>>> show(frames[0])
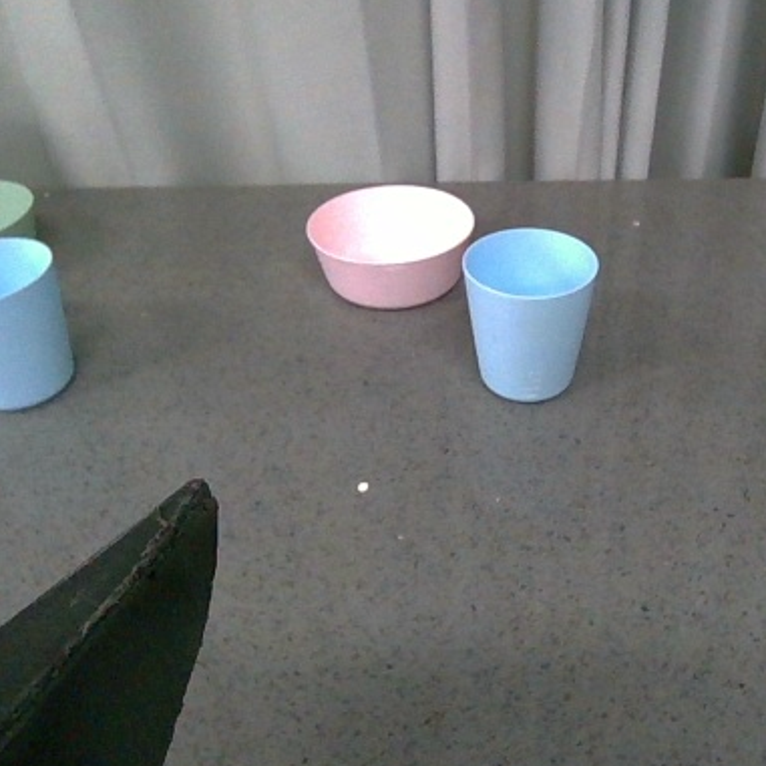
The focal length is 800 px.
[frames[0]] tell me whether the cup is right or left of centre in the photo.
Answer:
Right.
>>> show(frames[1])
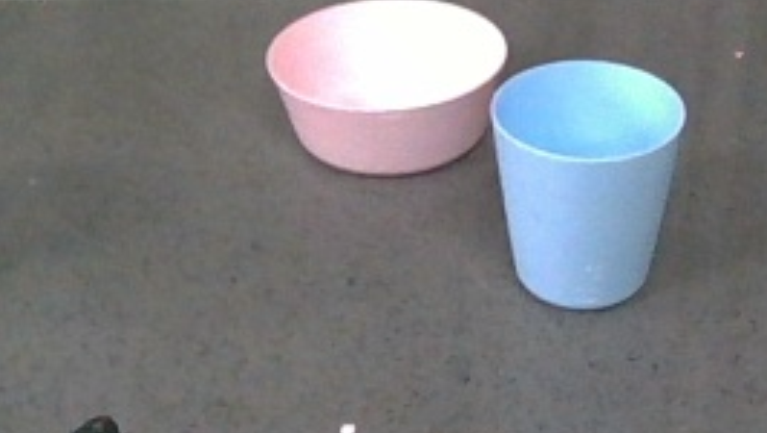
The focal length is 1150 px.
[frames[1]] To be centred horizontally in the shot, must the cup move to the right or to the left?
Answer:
Left.
